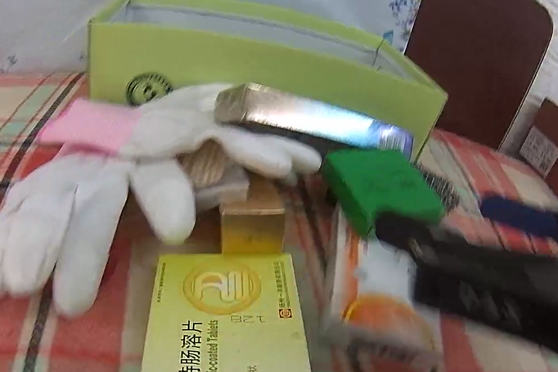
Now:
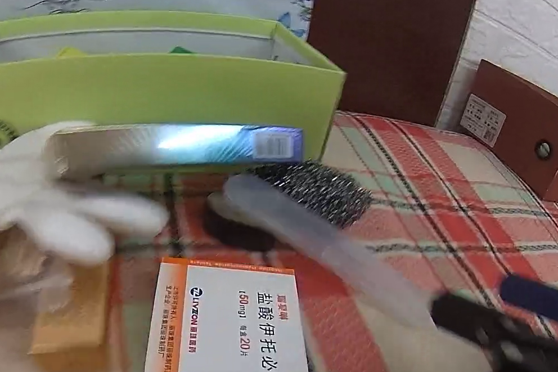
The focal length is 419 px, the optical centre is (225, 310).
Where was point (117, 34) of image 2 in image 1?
[246, 22]
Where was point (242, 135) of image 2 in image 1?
[373, 128]
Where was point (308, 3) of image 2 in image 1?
[409, 26]
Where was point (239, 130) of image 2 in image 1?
[371, 123]
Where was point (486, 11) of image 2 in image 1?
[555, 55]
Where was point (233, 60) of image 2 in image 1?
[367, 69]
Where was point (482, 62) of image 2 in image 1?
[545, 100]
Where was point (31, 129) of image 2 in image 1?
[188, 89]
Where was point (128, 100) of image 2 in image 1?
[277, 83]
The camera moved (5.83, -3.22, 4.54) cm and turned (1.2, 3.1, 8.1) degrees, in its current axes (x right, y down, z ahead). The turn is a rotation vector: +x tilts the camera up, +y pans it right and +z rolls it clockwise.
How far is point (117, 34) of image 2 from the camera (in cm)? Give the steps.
Match in image 1: (246, 22)
Lens distortion: too large to triangulate
Estimated depth ≈ 30.6 cm
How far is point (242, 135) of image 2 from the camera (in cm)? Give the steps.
Match in image 1: (373, 128)
Lens distortion: too large to triangulate
Estimated depth ≈ 21.1 cm
